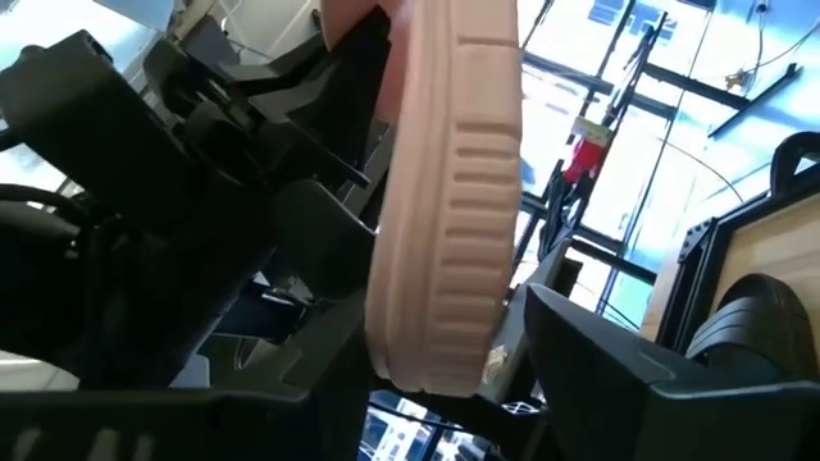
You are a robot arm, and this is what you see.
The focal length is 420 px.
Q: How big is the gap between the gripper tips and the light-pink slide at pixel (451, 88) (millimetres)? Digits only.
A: 54
